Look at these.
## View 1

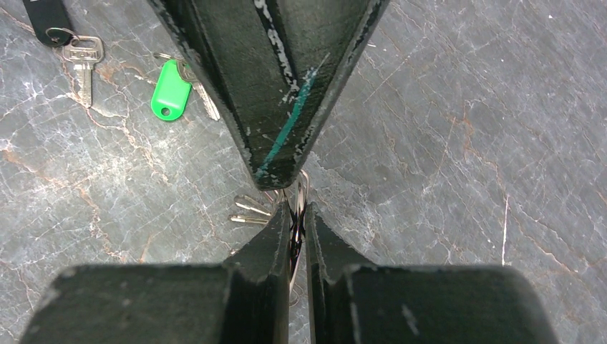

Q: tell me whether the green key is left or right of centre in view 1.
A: Left
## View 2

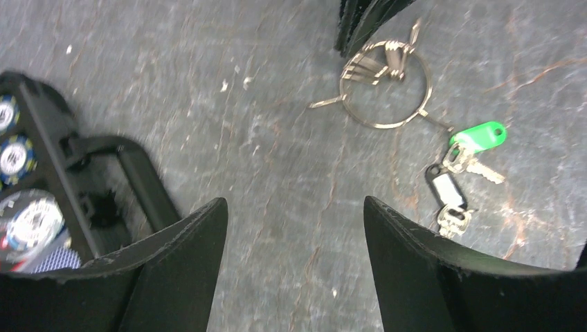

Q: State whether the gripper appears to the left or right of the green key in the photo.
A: Left
